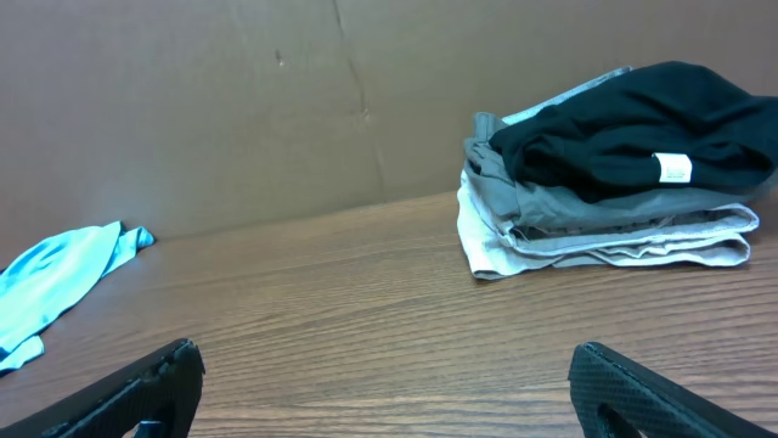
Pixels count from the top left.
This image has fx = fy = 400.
- how much distance between gripper fingers and the small white tag @ 674,162
A) 0.38 m
B) 0.66 m
C) 0.22 m
- A) 0.38 m
